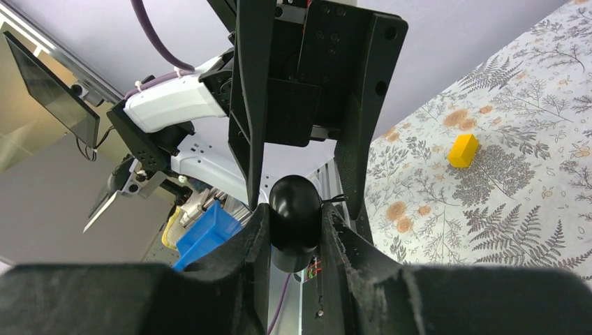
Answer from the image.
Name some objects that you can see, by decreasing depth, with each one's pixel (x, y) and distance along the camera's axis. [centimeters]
1. black monitor: [41, 84], 65.1 cm
2. yellow block: [463, 152], 46.9 cm

